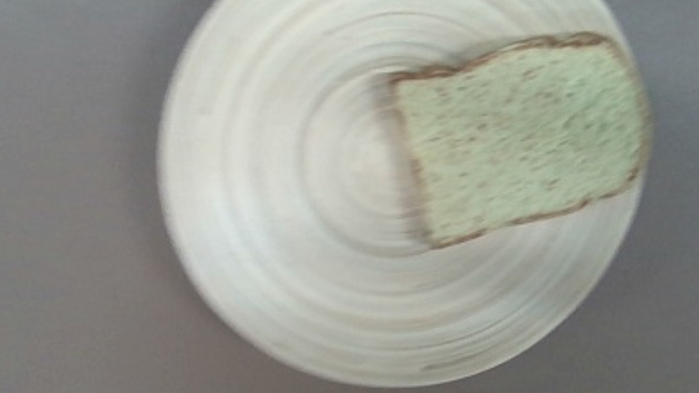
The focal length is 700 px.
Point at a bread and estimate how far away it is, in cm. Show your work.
Position in the image: (529, 133)
Edges: (412, 162), (645, 100)
Size in the image = sqrt((645 - 412)^2 + (162 - 100)^2) = 241 px
True size: about 14.0 cm
Distance from the camera = focal length * true size / size in the image = 700 * 14.0 / 241 = 40.7 cm
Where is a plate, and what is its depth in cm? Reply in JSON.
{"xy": [287, 196], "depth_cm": 47.0}
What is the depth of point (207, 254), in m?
0.47
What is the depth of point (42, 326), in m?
0.50
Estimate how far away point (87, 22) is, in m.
0.44
